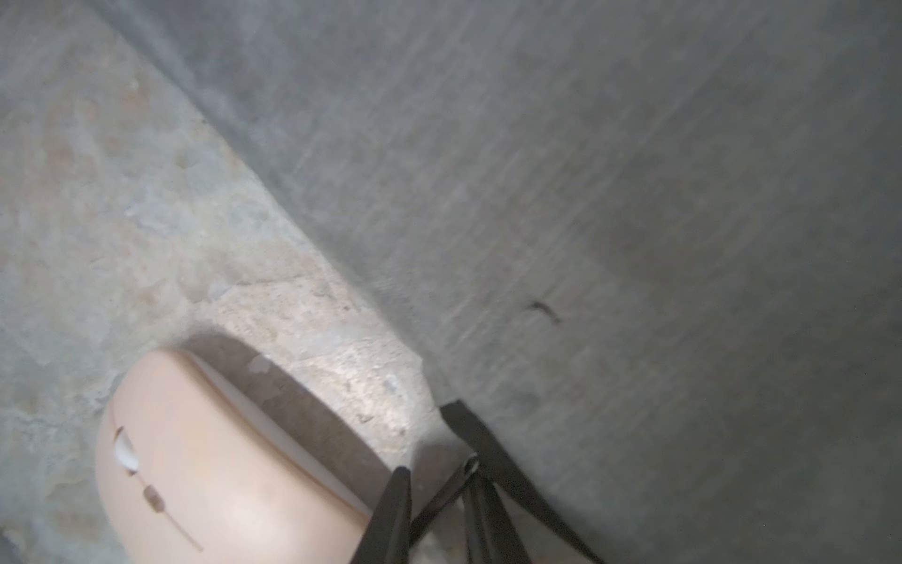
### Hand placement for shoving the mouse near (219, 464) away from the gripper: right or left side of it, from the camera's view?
right

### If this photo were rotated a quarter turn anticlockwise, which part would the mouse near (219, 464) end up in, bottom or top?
bottom

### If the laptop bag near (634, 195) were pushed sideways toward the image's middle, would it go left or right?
left

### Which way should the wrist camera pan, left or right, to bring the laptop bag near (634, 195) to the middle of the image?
right

